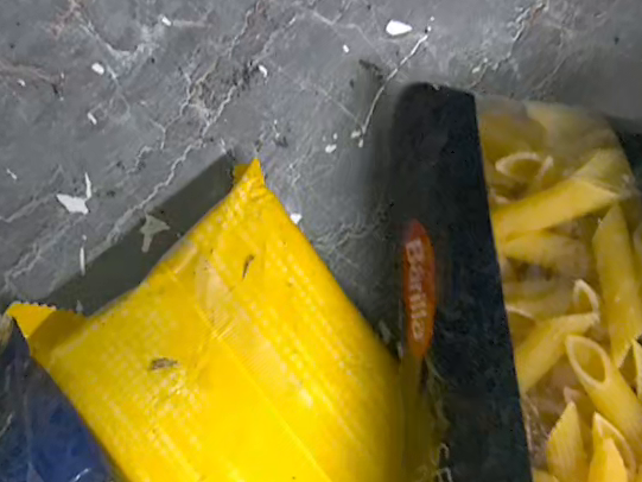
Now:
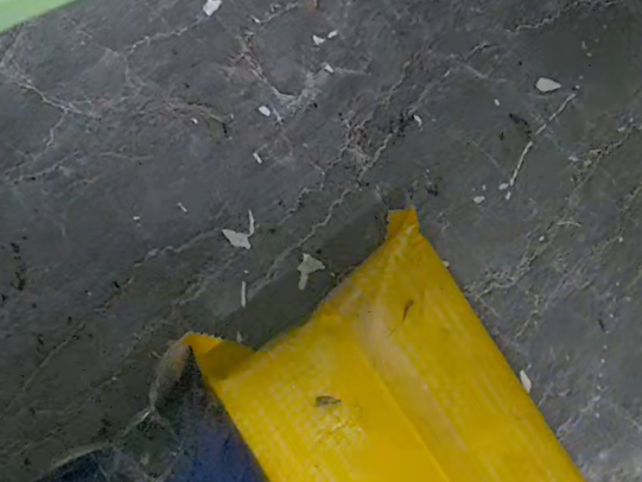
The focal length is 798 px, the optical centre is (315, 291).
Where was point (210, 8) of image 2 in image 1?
out of view
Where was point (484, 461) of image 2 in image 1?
[333, 413]
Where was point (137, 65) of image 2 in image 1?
out of view
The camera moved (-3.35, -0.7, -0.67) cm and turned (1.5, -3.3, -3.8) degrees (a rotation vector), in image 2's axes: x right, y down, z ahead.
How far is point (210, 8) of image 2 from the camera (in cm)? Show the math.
In image 1: out of view, so can't triangulate
Depth ≈ 26.9 cm
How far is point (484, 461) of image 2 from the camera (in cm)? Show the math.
In image 1: (333, 413)
Lens distortion: small, but non-square pixels can throw off triangulation
Depth ≈ 23.2 cm
